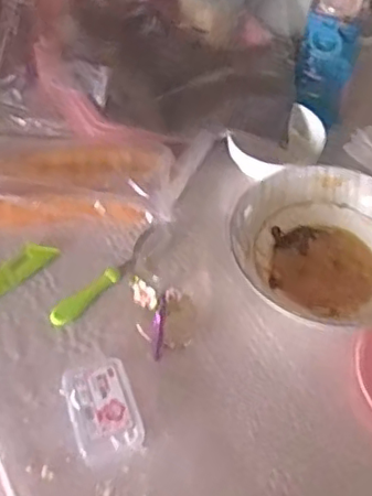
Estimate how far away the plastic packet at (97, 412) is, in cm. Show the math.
Opposite edges: (89, 365), (118, 459)
True size ≈ 9.3 cm
Size in the image = √((118 − 89)² + (459 − 365)²) = 98 px
Focal length ≈ 670 px
Depth = focal length × true size / size in the image = 670 × 9.3 / 98 = 63.6 cm
